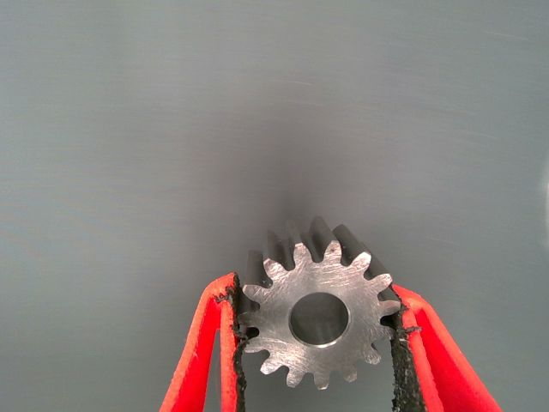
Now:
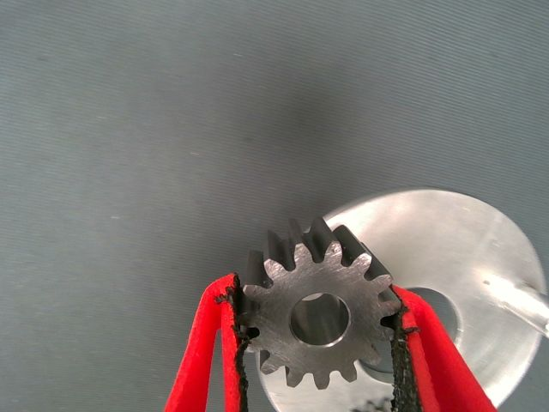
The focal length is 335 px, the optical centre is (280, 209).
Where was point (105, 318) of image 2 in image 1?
[453, 55]
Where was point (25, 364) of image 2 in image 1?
[369, 61]
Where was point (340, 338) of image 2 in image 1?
moved
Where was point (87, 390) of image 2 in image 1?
[396, 116]
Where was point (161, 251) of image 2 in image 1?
[532, 18]
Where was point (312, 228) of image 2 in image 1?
on the gripper
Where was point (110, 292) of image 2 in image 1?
[472, 33]
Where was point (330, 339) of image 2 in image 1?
moved
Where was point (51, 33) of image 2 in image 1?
out of view
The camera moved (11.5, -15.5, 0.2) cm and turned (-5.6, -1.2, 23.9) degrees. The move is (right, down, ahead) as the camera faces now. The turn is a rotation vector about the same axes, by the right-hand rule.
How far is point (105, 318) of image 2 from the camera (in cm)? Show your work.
In image 1: (453, 55)
Lens distortion: small
With the camera's turn undone = (453, 55) rotated by (5.6, 1.2, -23.9) degrees = (383, -52)
Shift in y = -52 - 318 = -370 px
Pixels from centre = -52 - 209 = -261 px
Depth = (focal length * move down - pixels from centre * move ahead) / shift = (335 * (-15.5) - (-261) * 0.2) / (-370) = (-5192.5 - (-52.2)) / (-370) = -5140.3 / (-370) = 13.9 cm
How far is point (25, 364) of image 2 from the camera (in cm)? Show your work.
In image 1: (369, 61)
Lens distortion: small
With the camera's turn undone = (369, 61) rotated by (5.6, 1.2, -23.9) degrees = (303, -7)
Shift in y = -7 - 364 = -371 px
Pixels from centre = -7 - 209 = -216 px
Depth = (focal length * move down - pixels from centre * move ahead) / shift = (335 * (-15.5) - (-216) * 0.2) / (-371) = (-5192.5 - (-43.2)) / (-371) = -5149.3 / (-371) = 13.9 cm
